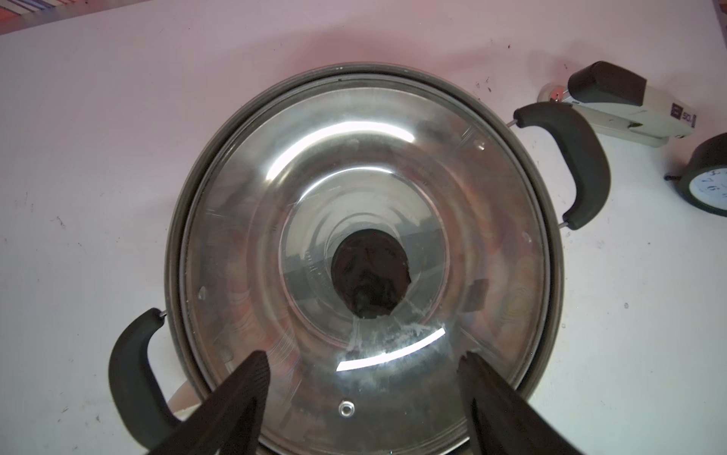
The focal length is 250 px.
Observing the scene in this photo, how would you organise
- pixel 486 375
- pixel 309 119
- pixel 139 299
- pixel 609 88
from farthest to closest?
pixel 139 299, pixel 609 88, pixel 309 119, pixel 486 375

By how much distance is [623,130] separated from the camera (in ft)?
0.962

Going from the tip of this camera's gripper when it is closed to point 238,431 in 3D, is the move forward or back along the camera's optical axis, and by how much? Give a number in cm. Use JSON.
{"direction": "back", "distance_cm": 1.7}

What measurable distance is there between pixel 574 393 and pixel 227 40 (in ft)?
1.799

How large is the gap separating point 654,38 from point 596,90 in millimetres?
176

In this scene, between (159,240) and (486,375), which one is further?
(159,240)

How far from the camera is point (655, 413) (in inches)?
11.48

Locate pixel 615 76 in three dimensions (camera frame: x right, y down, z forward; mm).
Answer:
(245, -134, 248)

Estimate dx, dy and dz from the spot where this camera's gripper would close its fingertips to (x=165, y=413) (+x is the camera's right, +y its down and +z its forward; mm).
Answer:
(-123, 59, 61)

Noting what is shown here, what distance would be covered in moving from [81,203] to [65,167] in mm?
42

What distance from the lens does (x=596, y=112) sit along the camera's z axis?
278 millimetres

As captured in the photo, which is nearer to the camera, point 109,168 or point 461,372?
point 461,372

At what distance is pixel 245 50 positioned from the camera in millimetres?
292

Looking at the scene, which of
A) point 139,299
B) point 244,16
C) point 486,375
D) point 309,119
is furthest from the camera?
point 244,16

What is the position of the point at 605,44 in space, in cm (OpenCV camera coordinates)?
(29.7, -20.8, 31.4)

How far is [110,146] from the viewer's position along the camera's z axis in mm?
280

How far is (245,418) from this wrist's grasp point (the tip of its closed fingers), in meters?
0.042

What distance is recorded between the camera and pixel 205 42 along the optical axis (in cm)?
29.0

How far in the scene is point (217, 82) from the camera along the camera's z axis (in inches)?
11.36

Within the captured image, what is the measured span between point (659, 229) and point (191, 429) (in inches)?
18.27

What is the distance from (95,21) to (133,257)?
10.02 inches

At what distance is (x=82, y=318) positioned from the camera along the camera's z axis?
0.887 feet

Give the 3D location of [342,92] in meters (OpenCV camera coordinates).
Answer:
(-0.016, -0.086, 0.179)

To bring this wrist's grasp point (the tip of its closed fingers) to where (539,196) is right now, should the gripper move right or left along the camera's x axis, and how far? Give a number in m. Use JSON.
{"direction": "right", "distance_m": 0.127}

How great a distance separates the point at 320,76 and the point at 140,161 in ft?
0.810

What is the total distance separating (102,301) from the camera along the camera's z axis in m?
0.272

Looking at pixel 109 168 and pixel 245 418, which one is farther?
pixel 109 168
